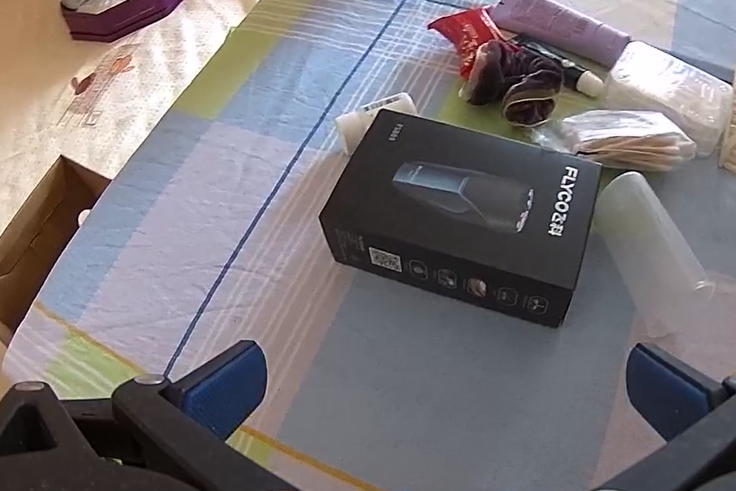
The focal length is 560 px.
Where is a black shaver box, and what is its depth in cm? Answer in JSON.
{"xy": [476, 218], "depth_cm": 26.4}
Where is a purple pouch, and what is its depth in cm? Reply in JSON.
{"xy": [525, 12], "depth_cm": 40.8}
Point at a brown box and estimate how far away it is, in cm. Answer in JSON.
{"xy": [6, 284], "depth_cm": 49.5}
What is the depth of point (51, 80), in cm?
82.1
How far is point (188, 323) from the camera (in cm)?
27.9
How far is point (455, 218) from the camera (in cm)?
26.4
